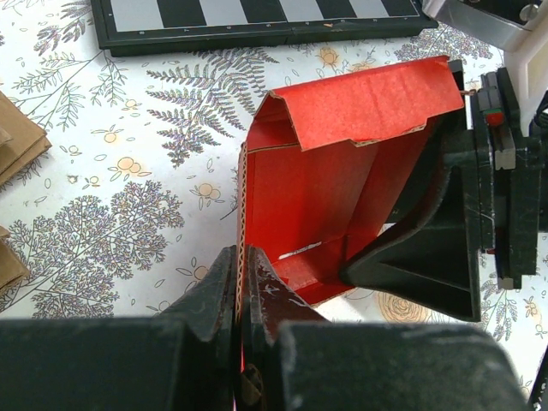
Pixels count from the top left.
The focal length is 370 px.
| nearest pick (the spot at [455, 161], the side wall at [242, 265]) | the side wall at [242, 265] |
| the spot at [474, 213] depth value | 15.8 cm |
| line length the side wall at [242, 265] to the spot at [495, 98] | 13.5 cm |
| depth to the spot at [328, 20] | 33.6 cm |
